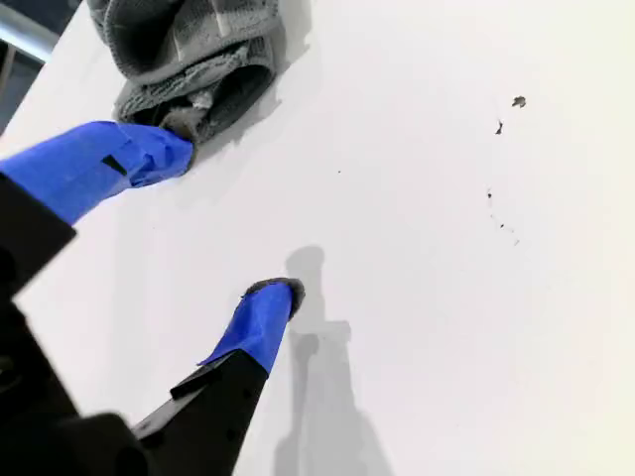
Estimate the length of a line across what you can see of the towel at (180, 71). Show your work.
True size ≈ 6.8 cm
Edge pixels: (121, 71), (275, 71)
Size in the image = 275 − 121 = 154 px
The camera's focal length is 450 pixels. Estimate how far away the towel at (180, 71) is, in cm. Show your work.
Depth = focal length × true size / size in the image = 450 × 6.8 / 154 = 19.9 cm
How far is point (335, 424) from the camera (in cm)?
14.4
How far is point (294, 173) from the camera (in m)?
0.185
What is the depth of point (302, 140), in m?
0.186
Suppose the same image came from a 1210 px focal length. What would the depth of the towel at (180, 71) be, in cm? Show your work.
Depth = focal length × true size / size in the image = 1210 × 6.8 / 154 = 53.4 cm
